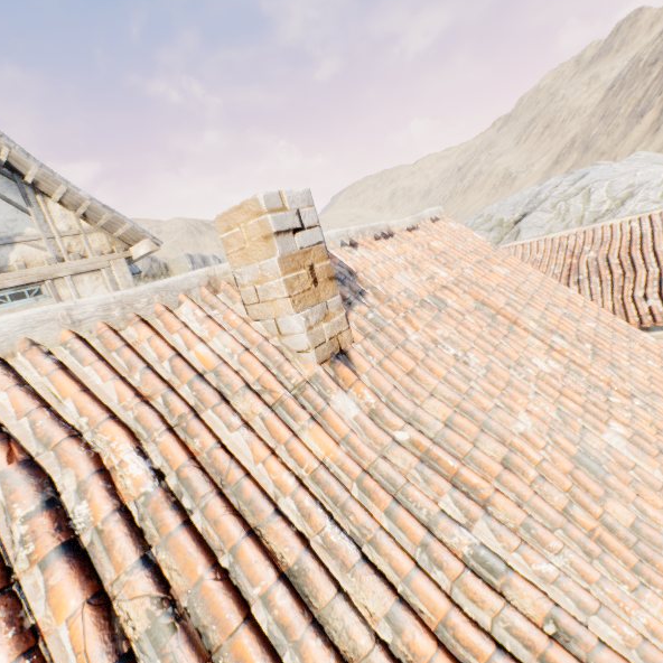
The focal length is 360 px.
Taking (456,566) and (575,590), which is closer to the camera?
(456,566)

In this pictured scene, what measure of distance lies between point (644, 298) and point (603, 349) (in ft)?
12.4

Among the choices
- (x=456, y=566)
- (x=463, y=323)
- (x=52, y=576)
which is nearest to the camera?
(x=52, y=576)

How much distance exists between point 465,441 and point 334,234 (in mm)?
2582

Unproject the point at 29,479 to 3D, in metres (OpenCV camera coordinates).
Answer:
(-1.22, 0.60, 1.45)

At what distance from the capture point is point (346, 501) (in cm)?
186

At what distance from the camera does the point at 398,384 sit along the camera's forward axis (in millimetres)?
2706

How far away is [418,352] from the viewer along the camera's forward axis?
9.93 feet

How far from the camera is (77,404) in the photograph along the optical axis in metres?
1.76

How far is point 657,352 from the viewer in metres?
4.94

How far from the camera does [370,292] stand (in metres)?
3.57

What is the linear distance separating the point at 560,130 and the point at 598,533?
89.4 metres

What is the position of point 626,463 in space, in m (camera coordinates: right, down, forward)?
(2.40, 1.07, 2.92)

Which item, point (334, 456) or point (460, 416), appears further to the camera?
point (460, 416)

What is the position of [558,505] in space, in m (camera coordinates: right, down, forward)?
(1.48, 1.14, 2.35)

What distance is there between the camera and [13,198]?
20.8 feet

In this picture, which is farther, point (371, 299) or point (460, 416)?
point (371, 299)

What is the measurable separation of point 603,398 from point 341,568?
327 centimetres

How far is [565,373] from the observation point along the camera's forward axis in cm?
366

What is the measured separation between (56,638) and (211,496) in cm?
63

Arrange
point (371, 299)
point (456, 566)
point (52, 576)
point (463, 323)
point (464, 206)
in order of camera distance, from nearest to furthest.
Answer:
point (52, 576) < point (456, 566) < point (371, 299) < point (463, 323) < point (464, 206)

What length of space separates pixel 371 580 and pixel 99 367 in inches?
68.5

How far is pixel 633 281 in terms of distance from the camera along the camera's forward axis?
7.37m
